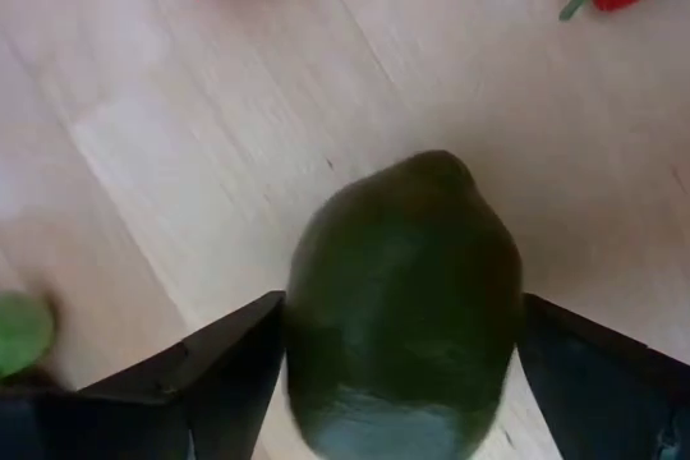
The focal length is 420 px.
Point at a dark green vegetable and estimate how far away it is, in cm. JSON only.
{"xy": [404, 311], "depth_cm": 7.6}
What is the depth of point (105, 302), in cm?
14.3
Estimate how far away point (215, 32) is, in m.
0.122
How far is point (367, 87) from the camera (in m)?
0.117
